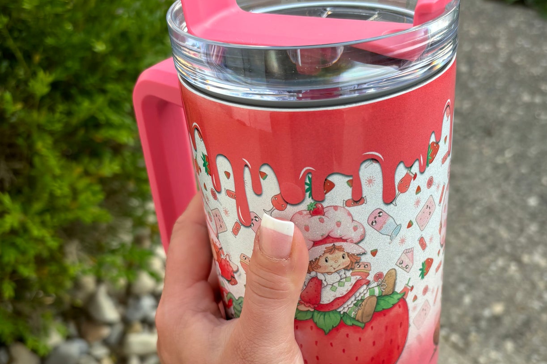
measured depth of the pink lid flip tab at x=287, y=28 (metres) ... 0.370
sensor-to-clear plastic lid distance (metres) ... 0.343
